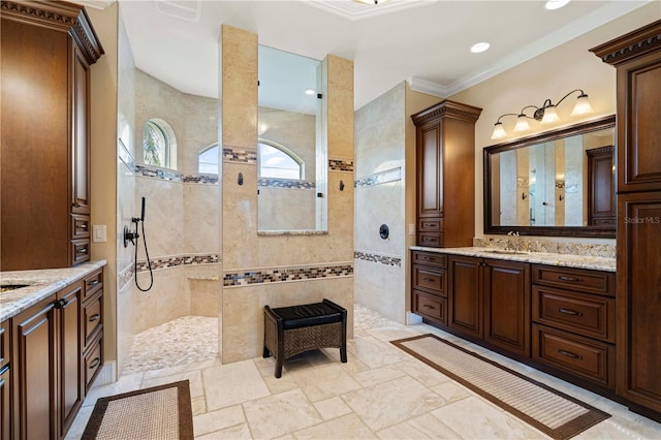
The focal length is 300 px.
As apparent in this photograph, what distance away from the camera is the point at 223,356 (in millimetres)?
2555

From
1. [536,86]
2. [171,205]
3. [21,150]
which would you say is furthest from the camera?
[171,205]

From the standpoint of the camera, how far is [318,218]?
307 centimetres

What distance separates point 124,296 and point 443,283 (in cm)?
297

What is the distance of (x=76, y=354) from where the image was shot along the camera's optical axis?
1.66 m

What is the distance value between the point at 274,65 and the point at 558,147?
283 centimetres

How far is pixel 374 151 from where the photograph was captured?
4102 millimetres

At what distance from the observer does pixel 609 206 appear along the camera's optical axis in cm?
241

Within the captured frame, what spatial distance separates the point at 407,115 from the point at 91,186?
3.14 metres

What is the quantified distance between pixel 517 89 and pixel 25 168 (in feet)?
13.2

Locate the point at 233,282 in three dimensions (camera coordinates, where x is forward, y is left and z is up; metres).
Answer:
(2.59, 0.83, -0.54)

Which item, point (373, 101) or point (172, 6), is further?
point (373, 101)

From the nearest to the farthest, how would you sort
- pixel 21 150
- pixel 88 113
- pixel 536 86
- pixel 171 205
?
pixel 21 150
pixel 88 113
pixel 536 86
pixel 171 205

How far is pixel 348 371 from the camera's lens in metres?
2.42

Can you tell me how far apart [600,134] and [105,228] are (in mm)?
3963

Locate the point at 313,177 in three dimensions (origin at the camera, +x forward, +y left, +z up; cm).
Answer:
(316, 18, 45)

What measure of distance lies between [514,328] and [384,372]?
115 centimetres

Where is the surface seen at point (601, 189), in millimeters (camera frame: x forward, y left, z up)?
(2488, -2235, 251)

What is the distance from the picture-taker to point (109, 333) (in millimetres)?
2234

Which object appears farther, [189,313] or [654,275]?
[189,313]

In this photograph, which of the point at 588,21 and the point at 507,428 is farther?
the point at 588,21

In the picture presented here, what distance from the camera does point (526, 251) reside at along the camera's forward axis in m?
2.94

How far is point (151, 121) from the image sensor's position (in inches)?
140
